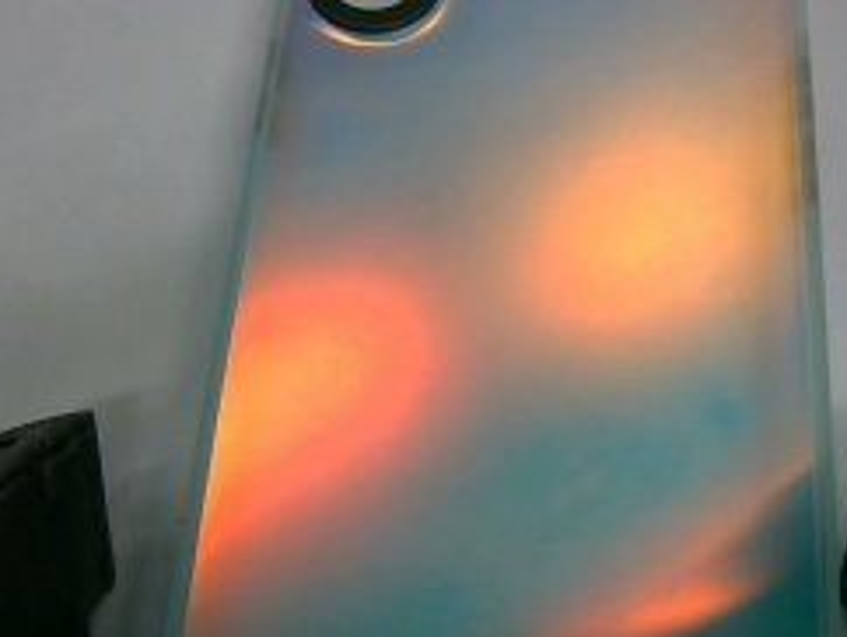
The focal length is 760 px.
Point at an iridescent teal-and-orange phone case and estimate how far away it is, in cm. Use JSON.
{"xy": [505, 460], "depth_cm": 8.6}
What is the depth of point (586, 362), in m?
0.100
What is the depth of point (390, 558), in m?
0.084
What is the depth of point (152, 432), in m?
0.097
